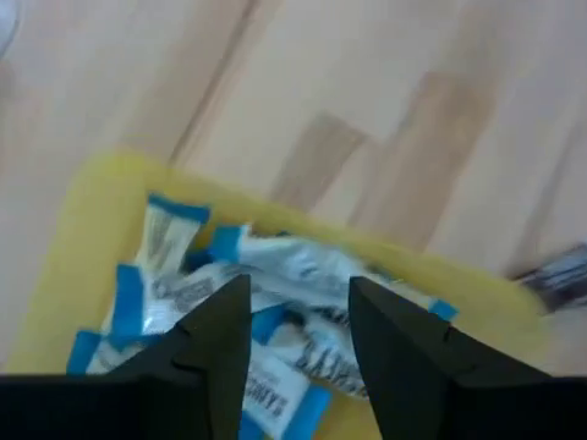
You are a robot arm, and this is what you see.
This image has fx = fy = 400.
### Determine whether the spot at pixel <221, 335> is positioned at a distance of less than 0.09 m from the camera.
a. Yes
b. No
a. Yes

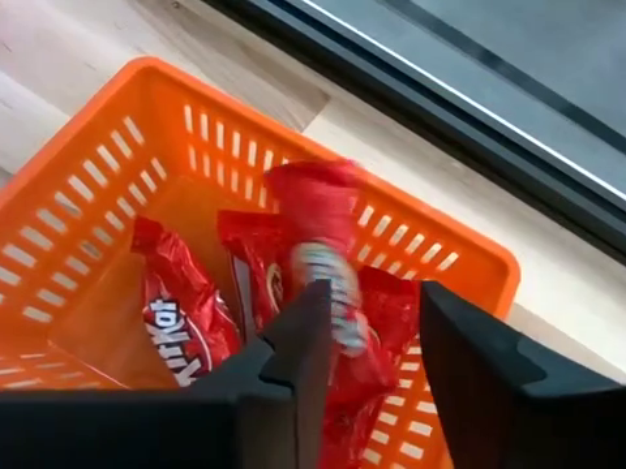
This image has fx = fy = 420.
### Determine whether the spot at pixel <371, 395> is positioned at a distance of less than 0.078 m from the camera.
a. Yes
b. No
b. No

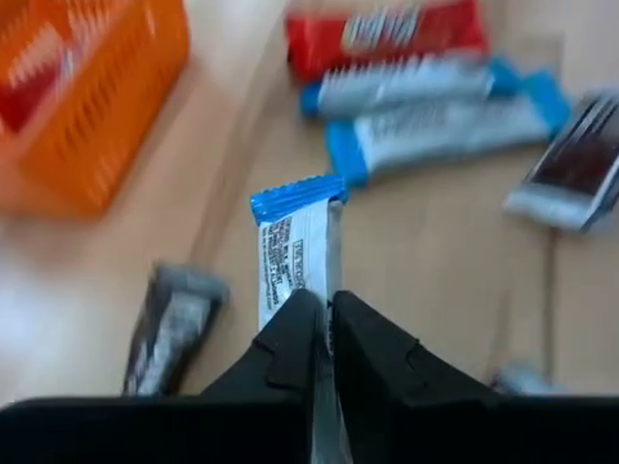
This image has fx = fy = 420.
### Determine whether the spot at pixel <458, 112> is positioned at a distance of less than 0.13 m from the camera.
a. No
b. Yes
a. No

